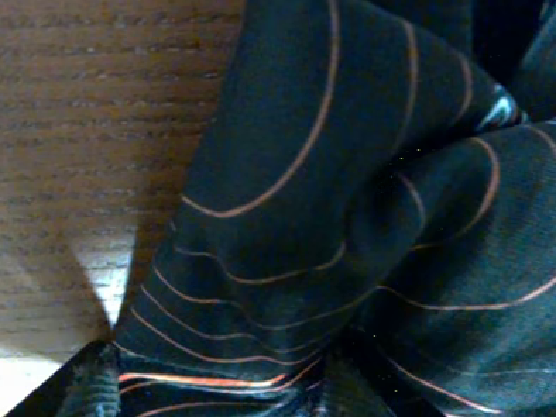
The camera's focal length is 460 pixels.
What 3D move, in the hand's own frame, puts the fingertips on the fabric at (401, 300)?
Right by 1.4 in / up by 0.6 in / forward by 0.0 in.
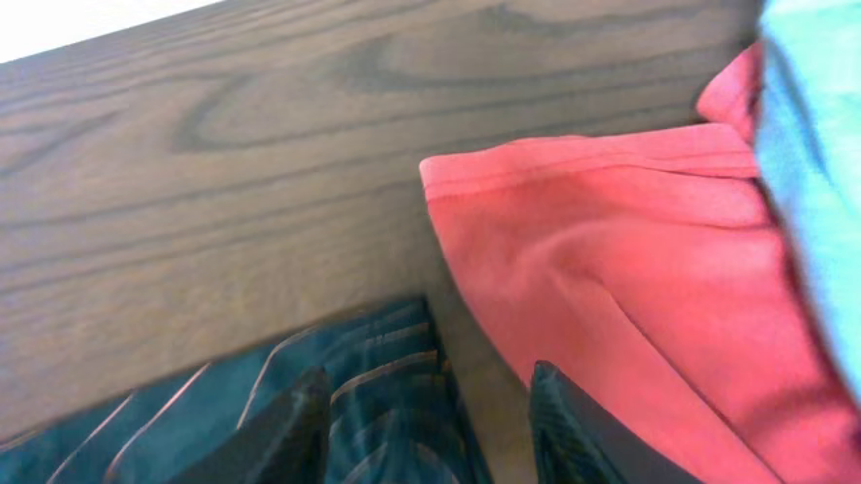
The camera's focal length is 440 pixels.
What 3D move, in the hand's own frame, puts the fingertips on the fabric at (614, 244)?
Right by 2.7 in / up by 0.1 in / forward by 2.9 in.
